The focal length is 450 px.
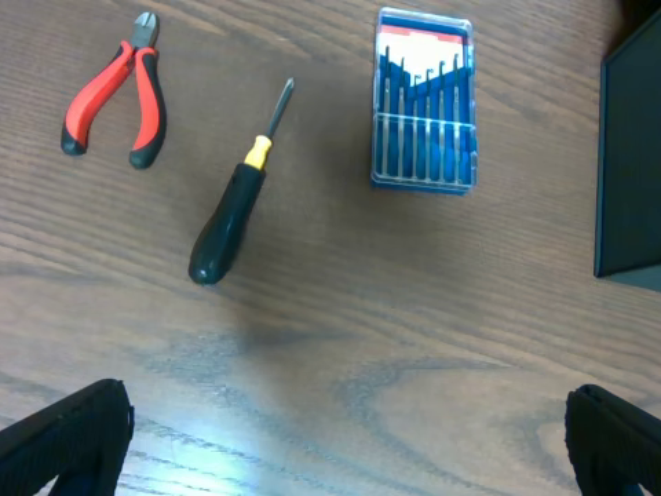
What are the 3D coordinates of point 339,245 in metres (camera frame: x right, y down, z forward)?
(0.006, -0.001, 0.287)

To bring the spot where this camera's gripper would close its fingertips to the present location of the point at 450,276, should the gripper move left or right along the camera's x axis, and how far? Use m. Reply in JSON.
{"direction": "right", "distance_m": 0.076}

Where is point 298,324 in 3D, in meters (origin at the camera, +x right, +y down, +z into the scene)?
(-0.019, 0.046, 0.273)

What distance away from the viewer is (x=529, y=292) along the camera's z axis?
0.294m

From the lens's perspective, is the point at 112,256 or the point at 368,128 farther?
the point at 368,128

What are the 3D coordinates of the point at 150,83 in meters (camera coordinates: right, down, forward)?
(-0.114, -0.104, 0.288)

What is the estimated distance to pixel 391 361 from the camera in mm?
274

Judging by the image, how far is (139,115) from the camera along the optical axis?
0.292 meters

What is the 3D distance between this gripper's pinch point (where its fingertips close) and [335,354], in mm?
178

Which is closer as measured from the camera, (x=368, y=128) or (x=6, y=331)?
(x=6, y=331)

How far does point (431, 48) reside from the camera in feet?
1.054

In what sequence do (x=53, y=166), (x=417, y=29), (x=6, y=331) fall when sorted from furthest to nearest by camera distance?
(x=417, y=29) > (x=53, y=166) > (x=6, y=331)

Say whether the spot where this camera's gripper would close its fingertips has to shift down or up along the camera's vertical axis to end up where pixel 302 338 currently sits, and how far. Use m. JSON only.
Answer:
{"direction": "down", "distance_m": 0.021}

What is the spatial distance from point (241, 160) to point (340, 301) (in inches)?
4.37

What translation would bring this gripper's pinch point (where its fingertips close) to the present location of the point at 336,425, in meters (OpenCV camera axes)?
(0.000, 0.070, 0.167)

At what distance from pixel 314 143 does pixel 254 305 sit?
114 mm

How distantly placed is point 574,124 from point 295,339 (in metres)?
0.261

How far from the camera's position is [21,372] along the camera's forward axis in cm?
25.0

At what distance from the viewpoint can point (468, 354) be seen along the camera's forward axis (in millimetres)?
280

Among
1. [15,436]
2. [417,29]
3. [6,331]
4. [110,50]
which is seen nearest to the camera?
[15,436]

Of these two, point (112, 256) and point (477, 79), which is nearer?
point (112, 256)

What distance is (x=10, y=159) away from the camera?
0.906 ft

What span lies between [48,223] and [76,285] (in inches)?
1.63

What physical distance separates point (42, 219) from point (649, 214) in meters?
0.367

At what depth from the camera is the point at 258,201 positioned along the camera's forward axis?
0.288 meters

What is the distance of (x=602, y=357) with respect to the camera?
0.289 m
